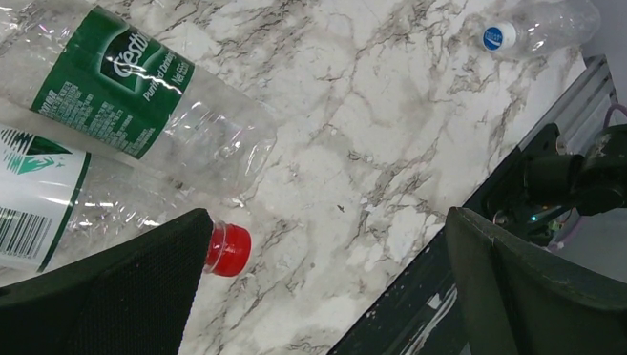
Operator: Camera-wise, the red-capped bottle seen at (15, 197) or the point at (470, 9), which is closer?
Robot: The red-capped bottle seen at (15, 197) is closer.
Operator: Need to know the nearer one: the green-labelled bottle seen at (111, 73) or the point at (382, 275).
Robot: The green-labelled bottle seen at (111, 73) sits closer.
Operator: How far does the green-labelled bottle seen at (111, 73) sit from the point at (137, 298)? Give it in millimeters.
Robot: I get 144 mm.
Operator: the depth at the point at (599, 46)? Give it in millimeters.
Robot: 632 mm or so.
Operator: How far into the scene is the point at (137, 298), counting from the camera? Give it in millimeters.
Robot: Close to 100 mm.
